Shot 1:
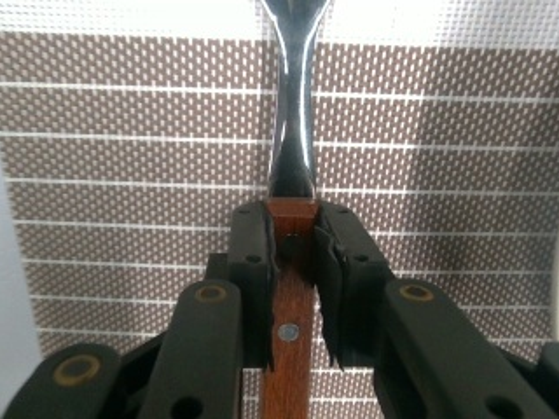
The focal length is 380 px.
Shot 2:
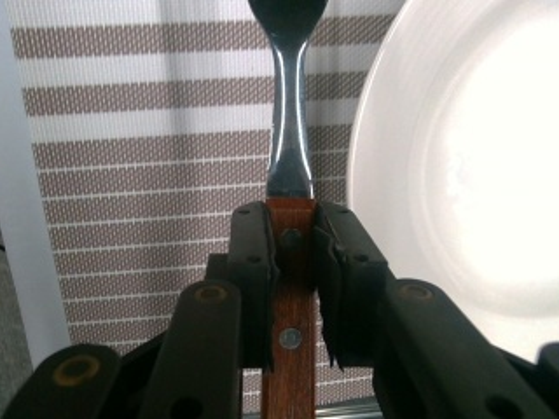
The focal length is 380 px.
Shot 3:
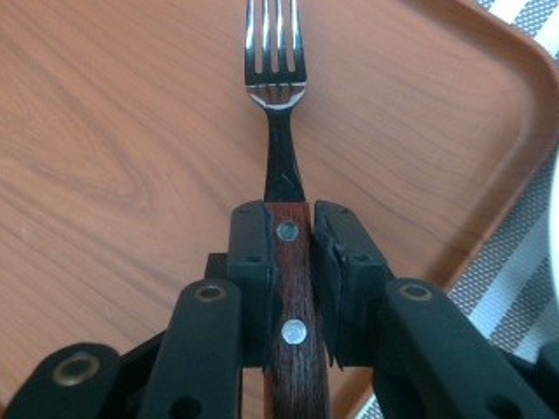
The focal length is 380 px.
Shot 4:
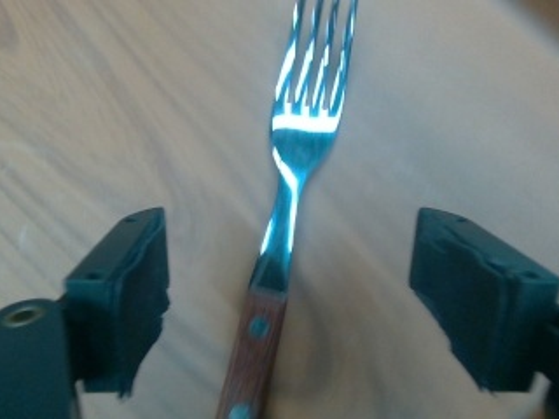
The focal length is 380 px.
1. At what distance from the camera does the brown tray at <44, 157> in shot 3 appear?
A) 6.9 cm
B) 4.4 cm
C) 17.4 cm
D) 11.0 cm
C)
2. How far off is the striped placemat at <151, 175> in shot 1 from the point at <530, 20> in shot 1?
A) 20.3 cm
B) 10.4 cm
B)
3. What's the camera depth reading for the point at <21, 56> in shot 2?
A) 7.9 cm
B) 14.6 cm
B)
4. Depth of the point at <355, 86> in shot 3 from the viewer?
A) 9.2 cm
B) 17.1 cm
B)
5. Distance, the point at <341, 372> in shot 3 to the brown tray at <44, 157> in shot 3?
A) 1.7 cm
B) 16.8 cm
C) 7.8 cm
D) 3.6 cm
B)
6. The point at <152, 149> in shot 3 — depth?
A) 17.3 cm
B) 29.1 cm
A)
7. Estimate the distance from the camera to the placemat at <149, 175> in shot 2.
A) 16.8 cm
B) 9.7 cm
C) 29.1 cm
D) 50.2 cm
A)
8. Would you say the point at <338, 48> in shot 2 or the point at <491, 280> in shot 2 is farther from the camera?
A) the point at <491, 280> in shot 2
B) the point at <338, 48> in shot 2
A)
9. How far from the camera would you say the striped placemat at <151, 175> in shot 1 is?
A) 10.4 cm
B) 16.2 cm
A)
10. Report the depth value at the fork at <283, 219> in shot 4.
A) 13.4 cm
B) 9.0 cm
A)
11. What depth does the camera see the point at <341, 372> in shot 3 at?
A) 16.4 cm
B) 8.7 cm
A)
